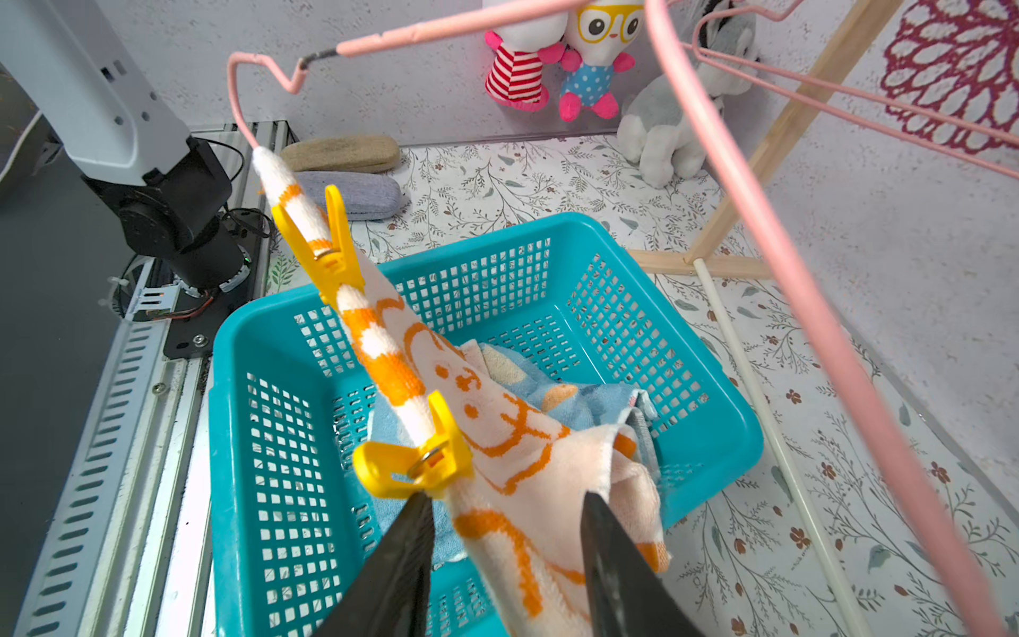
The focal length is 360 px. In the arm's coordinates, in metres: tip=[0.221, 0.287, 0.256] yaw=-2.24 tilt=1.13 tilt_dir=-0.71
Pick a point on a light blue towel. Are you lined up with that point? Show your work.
Light blue towel: at (581, 405)
Where the gripper would land if lowered vertically: (476, 574)
Gap right in the picture ~ 0.075 m
Gap up in the picture ~ 0.102 m
Picture right, in the arm's axes = (cos(yaw), sin(yaw)) = (cos(-2.24), sin(-2.24)) = (-0.620, -0.784)
Picture up, in the arm's axes = (-sin(yaw), cos(yaw)) = (0.784, -0.620)
Move = gap right * picture right + gap up * picture up = 0.075 * (-0.620, -0.784) + 0.102 * (0.784, -0.620) = (0.033, -0.122) m
Target = tip + move = (0.221, 0.287) + (0.033, -0.122) = (0.254, 0.165) m
Distance to move = sqrt(0.033**2 + (-0.122)**2) = 0.126 m
Lined up (within 0.02 m)? 0.126 >= 0.02, so no
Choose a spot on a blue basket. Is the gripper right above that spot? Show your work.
Blue basket: at (539, 288)
Where the gripper would land if lowered vertically: (476, 574)
Gap right in the picture ~ 0.056 m
Gap up in the picture ~ 0.260 m
Picture right, in the arm's axes = (cos(yaw), sin(yaw)) = (cos(-2.24), sin(-2.24)) = (-0.620, -0.784)
Picture up, in the arm's axes = (-sin(yaw), cos(yaw)) = (0.784, -0.620)
Move = gap right * picture right + gap up * picture up = 0.056 * (-0.620, -0.784) + 0.260 * (0.784, -0.620) = (0.169, -0.205) m
Target = tip + move = (0.221, 0.287) + (0.169, -0.205) = (0.390, 0.082) m
Distance to move = sqrt(0.169**2 + (-0.205)**2) = 0.266 m
Lined up (within 0.02 m)? 0.266 >= 0.02, so no
